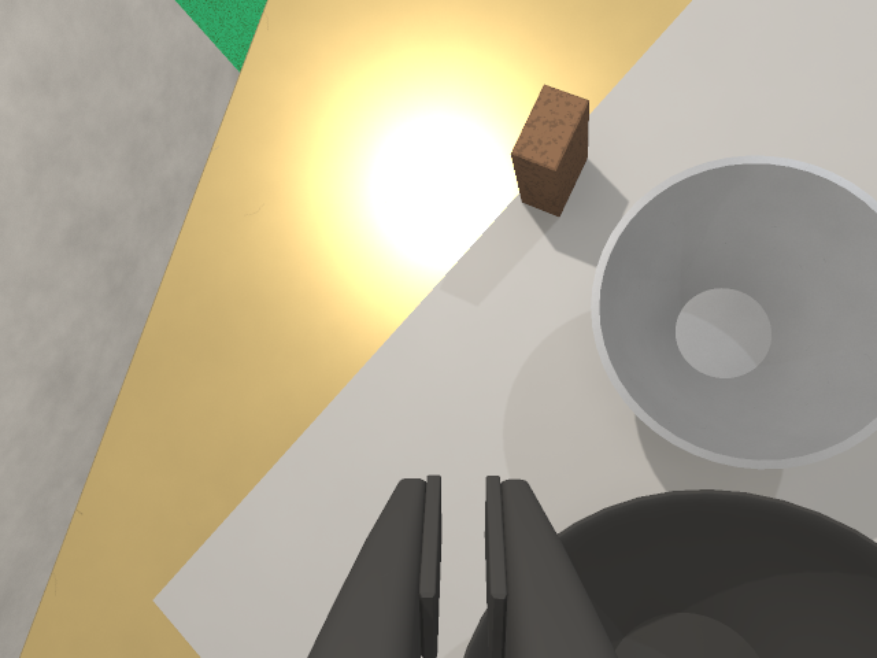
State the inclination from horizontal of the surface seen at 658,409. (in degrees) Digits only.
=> 63
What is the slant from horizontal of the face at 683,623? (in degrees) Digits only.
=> 0
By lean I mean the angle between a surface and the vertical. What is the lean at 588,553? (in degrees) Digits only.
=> 35
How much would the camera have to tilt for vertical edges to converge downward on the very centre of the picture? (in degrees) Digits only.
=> 14
